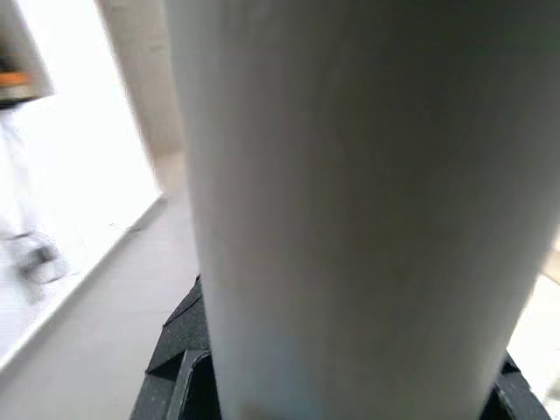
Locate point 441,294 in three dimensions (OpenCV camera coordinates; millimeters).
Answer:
(23, 12, 49)

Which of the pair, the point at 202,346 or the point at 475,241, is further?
the point at 202,346

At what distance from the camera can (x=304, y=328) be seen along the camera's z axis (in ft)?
0.173

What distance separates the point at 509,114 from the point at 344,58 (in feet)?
0.071

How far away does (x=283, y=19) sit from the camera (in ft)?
0.140

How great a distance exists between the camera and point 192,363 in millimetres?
66

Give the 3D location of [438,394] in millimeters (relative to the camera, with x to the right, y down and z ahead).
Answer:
(25, 30, 56)

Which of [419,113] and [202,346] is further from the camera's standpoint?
[202,346]

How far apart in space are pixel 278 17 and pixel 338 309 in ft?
0.130

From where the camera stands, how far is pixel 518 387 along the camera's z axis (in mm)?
61

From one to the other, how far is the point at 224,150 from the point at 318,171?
0.044 feet

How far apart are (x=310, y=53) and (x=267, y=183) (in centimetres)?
1.7

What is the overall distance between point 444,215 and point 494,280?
13mm

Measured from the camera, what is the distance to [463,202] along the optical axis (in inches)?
1.80

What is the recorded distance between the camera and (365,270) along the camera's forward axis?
4.9cm

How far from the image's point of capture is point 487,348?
5.4cm

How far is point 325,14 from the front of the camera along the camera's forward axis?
42 mm

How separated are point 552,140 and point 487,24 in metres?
0.018

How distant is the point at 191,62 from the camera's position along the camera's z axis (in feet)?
0.158

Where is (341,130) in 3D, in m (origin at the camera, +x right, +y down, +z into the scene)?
(0.008, -0.010, 0.045)
